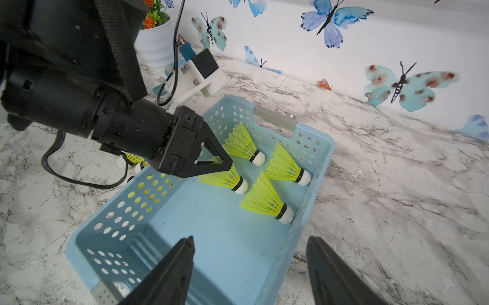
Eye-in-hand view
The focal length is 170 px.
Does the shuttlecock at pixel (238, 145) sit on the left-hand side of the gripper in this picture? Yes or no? yes
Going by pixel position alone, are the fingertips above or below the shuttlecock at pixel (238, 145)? below
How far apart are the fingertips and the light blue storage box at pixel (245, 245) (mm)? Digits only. 173
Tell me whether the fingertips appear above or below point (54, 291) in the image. above
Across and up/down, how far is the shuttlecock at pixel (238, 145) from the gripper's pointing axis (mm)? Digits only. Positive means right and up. [-15, -40]
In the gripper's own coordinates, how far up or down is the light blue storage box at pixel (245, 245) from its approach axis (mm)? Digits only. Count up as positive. -138
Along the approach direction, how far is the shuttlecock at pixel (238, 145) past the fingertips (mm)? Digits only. 216
